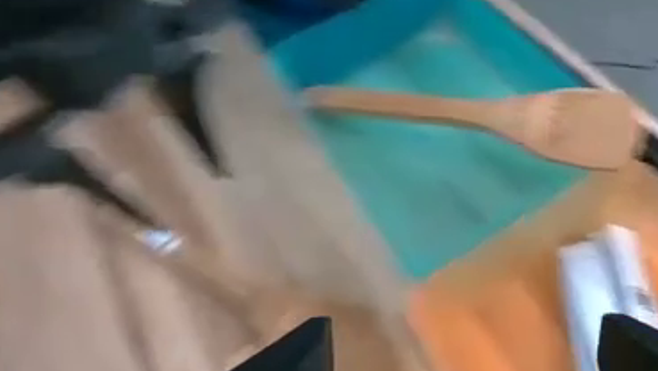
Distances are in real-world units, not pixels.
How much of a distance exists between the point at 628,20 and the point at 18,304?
1.70 m

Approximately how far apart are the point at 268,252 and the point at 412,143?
15.4 centimetres

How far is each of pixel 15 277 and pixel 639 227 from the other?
0.50 m

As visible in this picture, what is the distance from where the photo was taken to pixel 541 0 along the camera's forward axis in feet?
5.79

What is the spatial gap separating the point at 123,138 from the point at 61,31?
32.2 cm

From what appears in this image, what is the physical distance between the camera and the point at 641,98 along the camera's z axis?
144.5 centimetres

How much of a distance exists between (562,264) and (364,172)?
0.18 meters

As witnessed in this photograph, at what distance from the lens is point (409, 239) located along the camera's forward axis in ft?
1.46

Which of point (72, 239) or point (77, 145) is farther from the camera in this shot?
point (77, 145)

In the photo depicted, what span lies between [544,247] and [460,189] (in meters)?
0.09

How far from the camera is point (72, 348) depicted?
463 millimetres

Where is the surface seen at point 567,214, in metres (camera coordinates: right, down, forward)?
(0.166, 0.020, 0.381)

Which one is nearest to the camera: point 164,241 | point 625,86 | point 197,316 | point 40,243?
point 197,316

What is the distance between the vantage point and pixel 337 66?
550mm

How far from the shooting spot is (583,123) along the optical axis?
370mm

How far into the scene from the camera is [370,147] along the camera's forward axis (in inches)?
20.18

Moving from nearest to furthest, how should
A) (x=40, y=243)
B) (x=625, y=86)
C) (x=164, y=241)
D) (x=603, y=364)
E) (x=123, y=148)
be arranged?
(x=603, y=364), (x=164, y=241), (x=40, y=243), (x=123, y=148), (x=625, y=86)

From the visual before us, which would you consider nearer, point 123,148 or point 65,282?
point 65,282

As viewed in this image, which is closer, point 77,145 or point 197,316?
point 197,316

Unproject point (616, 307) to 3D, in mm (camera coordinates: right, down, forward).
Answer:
(193, 81, 358)

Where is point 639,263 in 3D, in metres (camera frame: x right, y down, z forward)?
(0.213, 0.052, 0.366)

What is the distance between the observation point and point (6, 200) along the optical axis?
0.58m

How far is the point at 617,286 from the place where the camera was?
1.194ft
